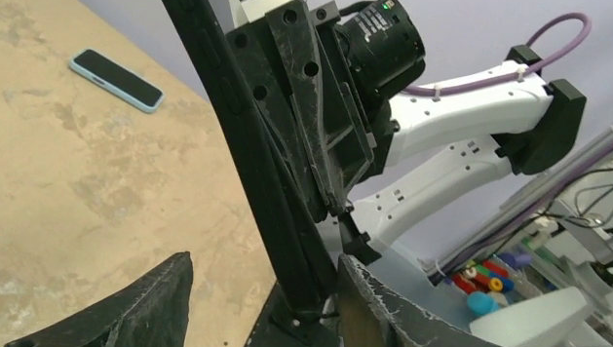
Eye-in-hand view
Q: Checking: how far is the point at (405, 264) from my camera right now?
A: Roughly 33.9 in
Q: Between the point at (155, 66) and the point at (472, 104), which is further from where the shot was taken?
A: The point at (155, 66)
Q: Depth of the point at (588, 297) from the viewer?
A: Roughly 28.7 in
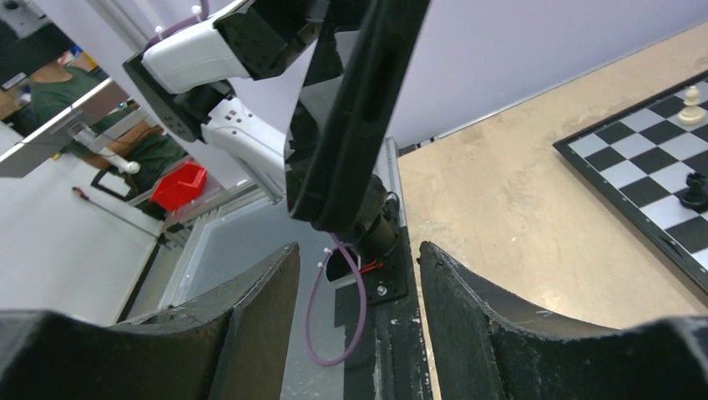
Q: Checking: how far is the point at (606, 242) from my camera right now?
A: Roughly 16.3 in
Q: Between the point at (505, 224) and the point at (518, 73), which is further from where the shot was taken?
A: The point at (518, 73)
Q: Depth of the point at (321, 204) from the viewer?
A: Roughly 4.3 in
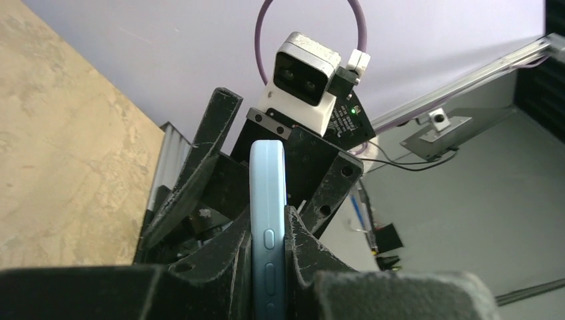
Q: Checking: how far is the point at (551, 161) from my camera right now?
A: Roughly 101.6 in
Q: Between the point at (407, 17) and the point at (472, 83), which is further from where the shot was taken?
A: The point at (472, 83)
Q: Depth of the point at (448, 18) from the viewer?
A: Roughly 25.3 in
